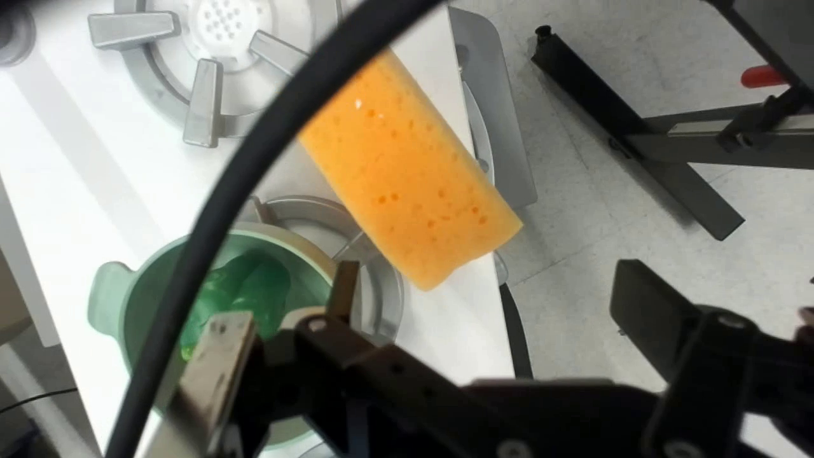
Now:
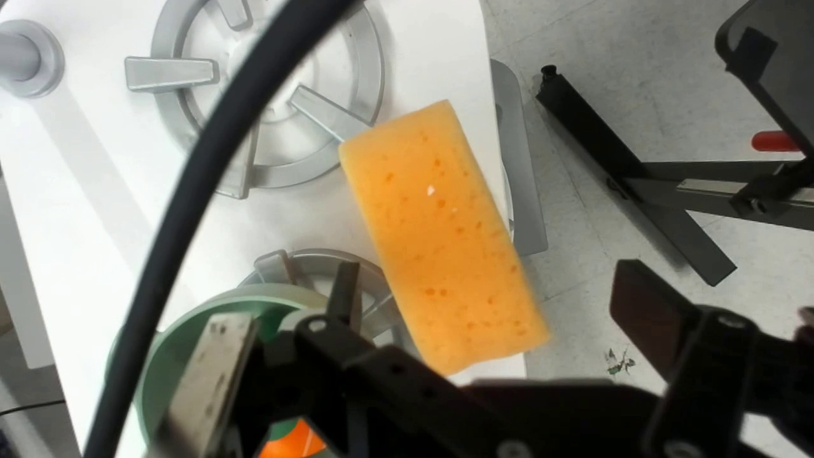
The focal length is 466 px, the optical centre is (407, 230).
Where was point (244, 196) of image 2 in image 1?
[213, 144]
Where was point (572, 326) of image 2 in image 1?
[580, 289]
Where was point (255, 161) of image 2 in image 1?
[222, 112]
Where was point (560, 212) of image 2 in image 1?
[563, 176]
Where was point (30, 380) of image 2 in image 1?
[57, 369]
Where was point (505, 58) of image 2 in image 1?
[499, 22]
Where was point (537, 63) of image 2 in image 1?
[531, 25]
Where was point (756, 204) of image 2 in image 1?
[741, 138]
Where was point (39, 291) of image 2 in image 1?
[32, 252]
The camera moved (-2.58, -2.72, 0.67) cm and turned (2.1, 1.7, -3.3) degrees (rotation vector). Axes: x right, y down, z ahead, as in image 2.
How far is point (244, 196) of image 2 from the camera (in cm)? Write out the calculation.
In image 1: (213, 144)
Lens distortion: small
Corrected for the turn = (213, 144) rotated by (-2.1, -1.7, 3.3) degrees = (203, 149)
Parallax in y = 149 - 196 = -47 px
Pixels from centre = 149 - 230 = -81 px
Depth = (focal length × move down - pixels from centre × move ahead) / parallax = (466 × (-2.72) - (-81) × 0.67) / (-47) = (-1267.52 - (-54.27)) / (-47) = -1213.25 / (-47) = 25.8 cm
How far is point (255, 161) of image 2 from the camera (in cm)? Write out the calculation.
In image 1: (222, 112)
Lens distortion: small
Corrected for the turn = (222, 112) rotated by (-2.1, -1.7, 3.3) degrees = (214, 118)
Parallax in y = 118 - 161 = -43 px
Pixels from centre = 118 - 230 = -112 px
Depth = (focal length × move down - pixels from centre × move ahead) / parallax = (466 × (-2.72) - (-112) × 0.67) / (-43) = (-1267.52 - (-75.04)) / (-43) = -1192.48 / (-43) = 27.7 cm
